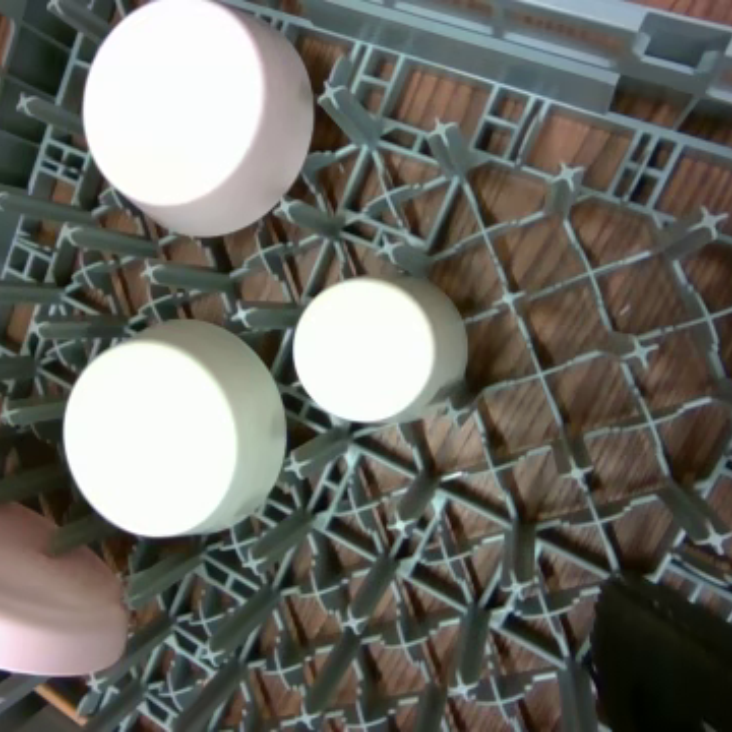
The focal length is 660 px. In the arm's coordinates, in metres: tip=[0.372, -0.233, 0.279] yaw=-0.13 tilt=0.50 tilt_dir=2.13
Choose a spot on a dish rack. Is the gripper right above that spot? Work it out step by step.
Dish rack: pixel (641, 171)
Where the gripper would land: (445, 409)
Error right in the picture ≈ 0.090 m
Error up in the picture ≈ 0.117 m
Picture right, in the arm's axes = (cos(yaw), sin(yaw)) = (cos(-0.13), sin(-0.13)) = (0.992, -0.130)
Picture up, in the arm's axes = (-sin(yaw), cos(yaw)) = (0.130, 0.992)
Move = error right × picture right + error up × picture up = 0.090 × (0.992, -0.130) + 0.117 × (0.130, 0.992) = (0.104, 0.104) m
Target = tip + move = (0.372, -0.233) + (0.104, 0.104) = (0.476, -0.129) m
Distance to move = √(0.104² + 0.104²) = 0.147 m
Lined up (within 0.02 m)? 0.147 ≥ 0.02, so no
